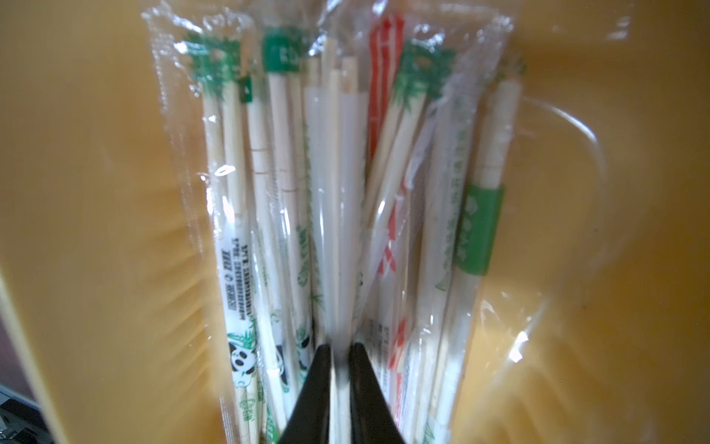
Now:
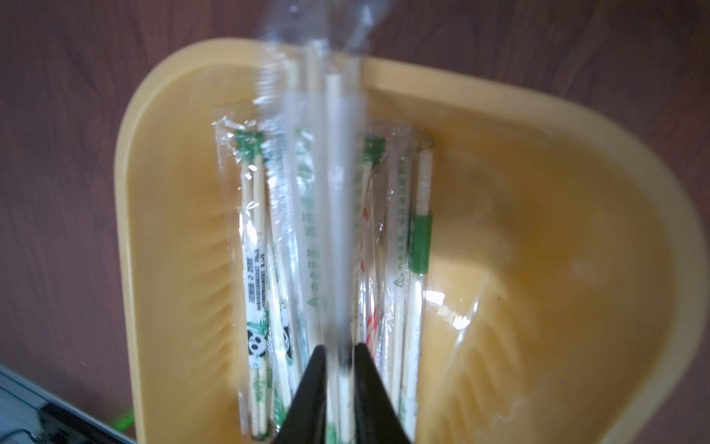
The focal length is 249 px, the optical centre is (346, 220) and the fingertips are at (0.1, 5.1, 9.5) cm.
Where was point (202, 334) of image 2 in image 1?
[166, 347]
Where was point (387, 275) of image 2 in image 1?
[426, 276]
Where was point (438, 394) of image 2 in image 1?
[476, 417]
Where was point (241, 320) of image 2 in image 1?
[220, 326]
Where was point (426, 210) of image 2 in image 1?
[498, 181]
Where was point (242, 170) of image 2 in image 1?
[205, 110]
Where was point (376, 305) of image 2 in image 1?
[407, 316]
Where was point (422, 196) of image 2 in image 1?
[494, 158]
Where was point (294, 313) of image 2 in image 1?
[290, 326]
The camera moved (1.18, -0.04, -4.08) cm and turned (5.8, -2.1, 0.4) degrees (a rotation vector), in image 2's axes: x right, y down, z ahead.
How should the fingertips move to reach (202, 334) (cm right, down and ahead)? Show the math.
Same point in image 1: (166, 347)
Lens distortion: small
Without the rotation = (166, 347) rotated by (-5.8, 2.1, -0.4) degrees = (170, 378)
Shift in y = 378 - 334 = 44 px
Pixels from centre = 378 - 220 = 158 px
Depth = (focal length * move down - pixels from centre * move ahead) / shift = (249 * (-0.04) - 158 * (-4.08)) / 44 = (-9.96 - (-644.64)) / 44 = 634.68 / 44 = 14.4 cm
Right of the camera ~ -8.4 cm
Down from the camera ~ 6.2 cm
From the fingertips = (right, down, depth) - fingertips = (-8.4, 6.2, 14.4) - (0.1, 5.1, 9.5) = (-8.5, 1.1, 4.9) cm
Between the fingers? no
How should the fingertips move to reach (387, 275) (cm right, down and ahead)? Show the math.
Same point in image 1: (426, 276)
Lens distortion: small
Without the rotation = (426, 276) rotated by (-5.8, 2.1, -0.4) degrees = (439, 303)
Shift in x = 439 - 387 = 52 px
Pixels from centre = 439 - 346 = 93 px
Depth = (focal length * move right - pixels from centre * move ahead) / shift = (249 * 1.18 - 93 * (-4.08)) / 52 = (293.82 - (-379.44)) / 52 = 673.26 / 52 = 12.9 cm
Right of the camera ~ 2.1 cm
Down from the camera ~ 2.7 cm
From the fingertips = (right, down, depth) - fingertips = (2.1, 2.7, 12.9) - (0.1, 5.1, 9.5) = (2.0, -2.4, 3.4) cm
Between the fingers? no
